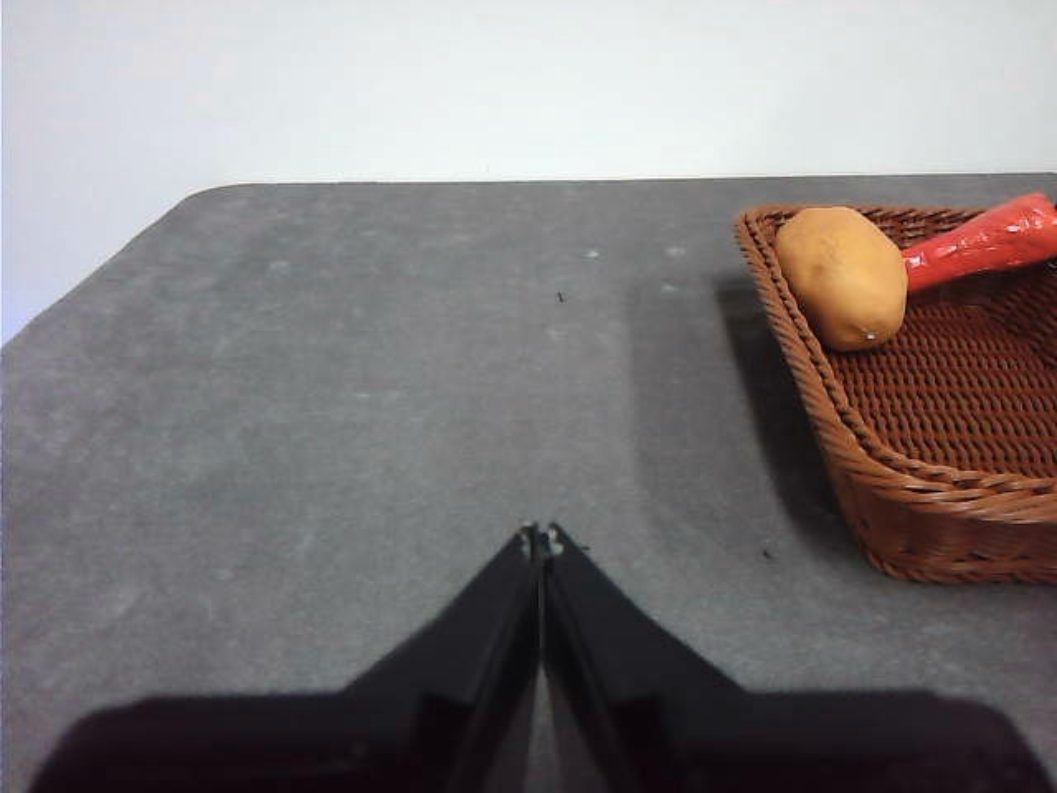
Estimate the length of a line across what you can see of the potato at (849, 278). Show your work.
True size ≈ 8.2 cm
Endpoints: (815, 209), (881, 342)
Size in the image = √((881 - 815)² + (342 - 209)²) = 148 px
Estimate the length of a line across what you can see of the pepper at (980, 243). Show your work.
True size ≈ 3.1 cm
Endpoints: (974, 218), (987, 269)
Size in the image = √((987 - 974)² + (269 - 218)²) = 53 px
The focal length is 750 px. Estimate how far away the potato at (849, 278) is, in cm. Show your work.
Distance = focal length · true size / size in the image = 750 · 8.2 / 148 = 41.6 cm
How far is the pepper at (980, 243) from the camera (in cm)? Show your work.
Distance = focal length · true size / size in the image = 750 · 3.1 / 53 = 43.9 cm
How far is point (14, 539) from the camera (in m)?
0.306
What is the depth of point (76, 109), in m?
0.677
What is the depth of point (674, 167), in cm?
72.6
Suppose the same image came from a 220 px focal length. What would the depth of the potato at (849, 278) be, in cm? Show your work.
Distance = focal length · true size / size in the image = 220 · 8.2 / 148 = 12.2 cm
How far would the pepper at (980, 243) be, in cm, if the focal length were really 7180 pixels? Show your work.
Distance = focal length · true size / size in the image = 7180 · 3.1 / 53 = 420.0 cm
